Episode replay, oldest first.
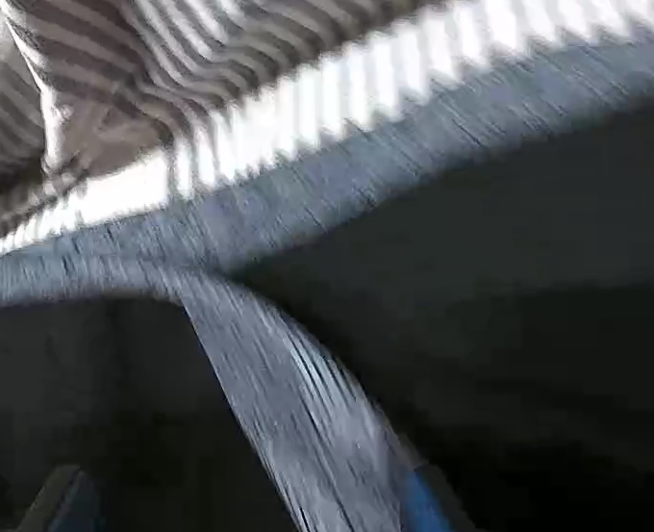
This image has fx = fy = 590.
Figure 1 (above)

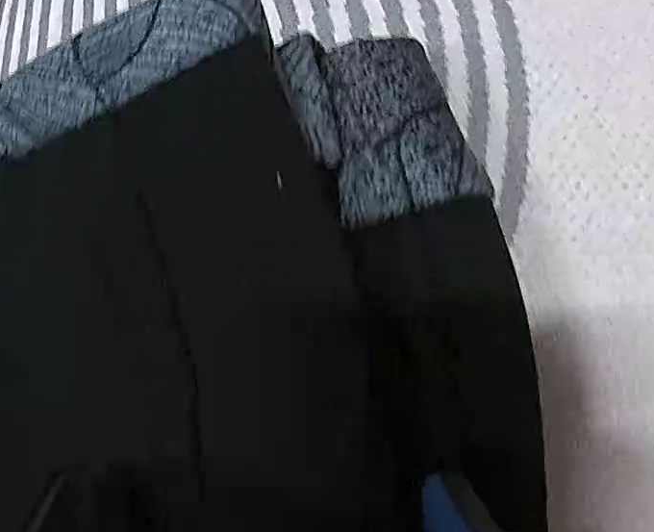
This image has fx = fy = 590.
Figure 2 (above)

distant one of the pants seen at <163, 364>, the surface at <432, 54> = surface at <432, 54>
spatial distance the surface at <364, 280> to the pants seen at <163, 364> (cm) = 4.9
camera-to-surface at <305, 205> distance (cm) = 12.9
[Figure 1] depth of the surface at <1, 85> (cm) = 24.9
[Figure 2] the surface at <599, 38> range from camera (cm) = 19.6
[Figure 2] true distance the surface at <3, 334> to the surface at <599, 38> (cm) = 22.4
